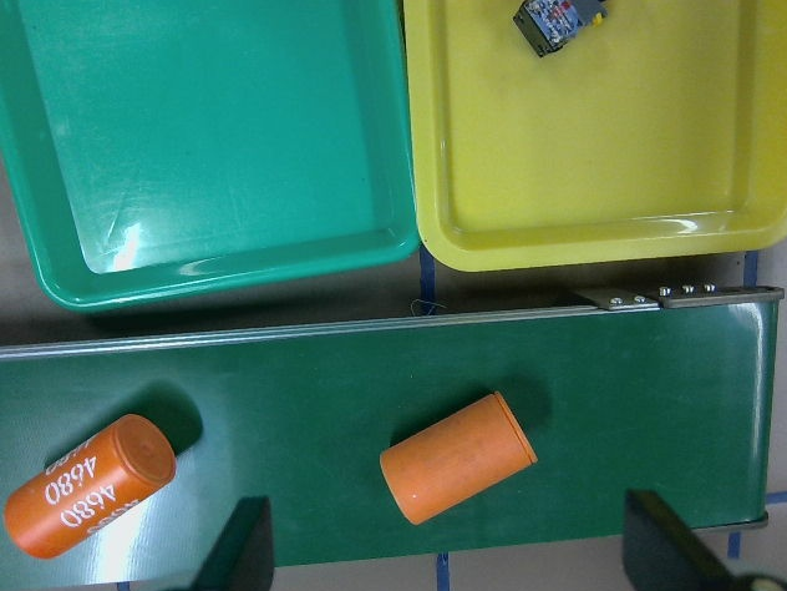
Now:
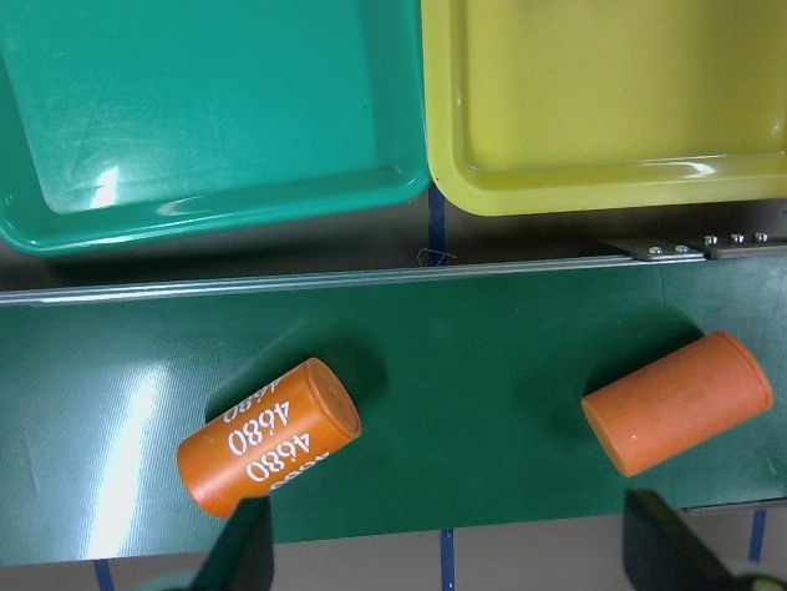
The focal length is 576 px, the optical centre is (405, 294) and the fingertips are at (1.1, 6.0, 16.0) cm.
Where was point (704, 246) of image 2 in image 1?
[659, 296]
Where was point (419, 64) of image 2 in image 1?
[408, 141]
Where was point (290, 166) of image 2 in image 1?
[298, 230]
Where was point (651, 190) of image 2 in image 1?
[621, 246]
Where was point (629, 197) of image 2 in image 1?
[601, 253]
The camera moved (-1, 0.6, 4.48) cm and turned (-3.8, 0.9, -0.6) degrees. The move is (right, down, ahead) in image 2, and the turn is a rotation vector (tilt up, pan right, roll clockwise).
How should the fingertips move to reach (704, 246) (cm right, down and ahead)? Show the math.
In image 1: (659, 296)
Lens distortion: small
With the camera's turn undone = (659, 296) rotated by (3.8, -0.9, 0.6) degrees = (649, 260)
Parallax in x = 649 - 704 = -55 px
Pixels from centre = 649 - 405 = 244 px
Depth = (focal length × move right - pixels from centre × move ahead) / parallax = (576 × (-1) - 244 × 4.48) / (-55) = (-576 - 1093.12) / (-55) = -1669.12 / (-55) = 30.3 cm
Right of the camera = (x - centre x) × depth / focal length = (704 - 405) × 30.3 / 576 = 15.7 cm
Down from the camera = (y - centre y) × depth / focal length = (246 - 294) × 30.3 / 576 = -2.5 cm
From the fingertips = (right, down, depth) - fingertips = (15.7, -2.5, 30.3) - (1.1, 6.0, 16.0) = (14.6, -8.5, 14.3) cm
Between the fingers? no
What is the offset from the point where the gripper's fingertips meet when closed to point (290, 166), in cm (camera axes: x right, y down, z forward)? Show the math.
In image 1: (298, 230)
Lens distortion: small
With the camera's turn undone = (298, 230) rotated by (3.8, -0.9, 0.6) degrees = (288, 190)
Parallax in y = 190 - 166 = 24 px
Pixels from centre = 190 - 294 = -104 px
Depth = (focal length × move down - pixels from centre × move ahead) / parallax = (576 × 0.6 - (-104) × 4.48) / 24 = (345.6 - (-465.92)) / 24 = 811.52 / 24 = 33.8 cm
Right of the camera = (x - centre x) × depth / focal length = (290 - 405) × 33.8 / 576 = -6.7 cm
Down from the camera = (y - centre y) × depth / focal length = (166 - 294) × 33.8 / 576 = -7.5 cm
From the fingertips = (right, down, depth) - fingertips = (-6.7, -7.5, 33.8) - (1.1, 6.0, 16.0) = (-7.8, -13.5, 17.8) cm
Between the fingers? no
